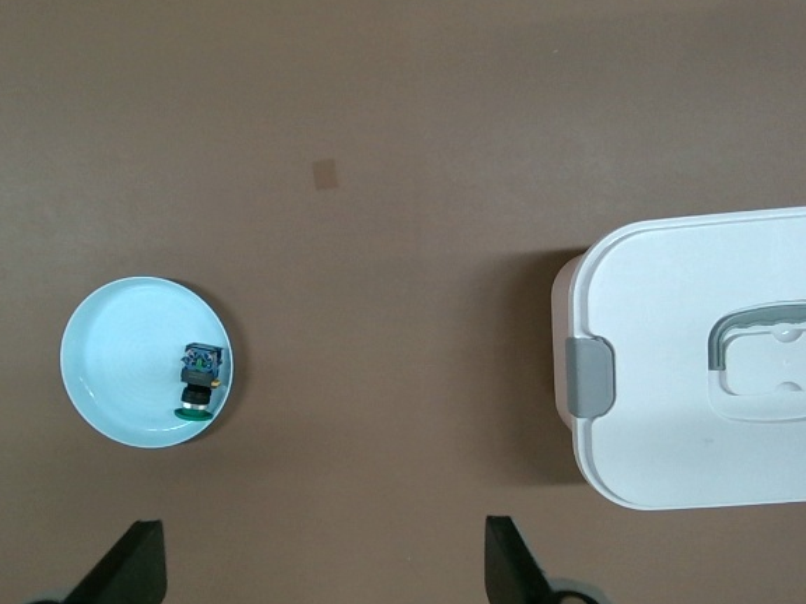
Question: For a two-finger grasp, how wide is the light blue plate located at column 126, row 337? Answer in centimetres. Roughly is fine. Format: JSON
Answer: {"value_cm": 18}

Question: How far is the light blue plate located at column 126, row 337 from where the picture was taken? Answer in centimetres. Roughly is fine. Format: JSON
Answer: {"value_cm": 59}

